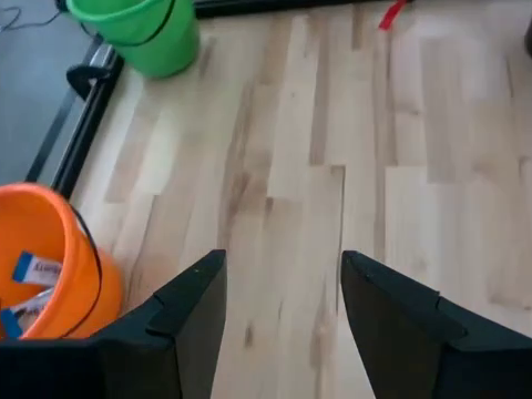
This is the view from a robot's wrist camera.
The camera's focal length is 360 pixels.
- Tell me how the hand must move, in its own frame, to be at the orange basket at (6,266).
A: left by 27 centimeters; down by 14 centimeters; forward by 23 centimeters B: right by 27 centimeters; up by 14 centimeters; forward by 23 centimeters C: right by 27 centimeters; down by 14 centimeters; forward by 23 centimeters D: left by 27 centimeters; up by 14 centimeters; forward by 23 centimeters
- A
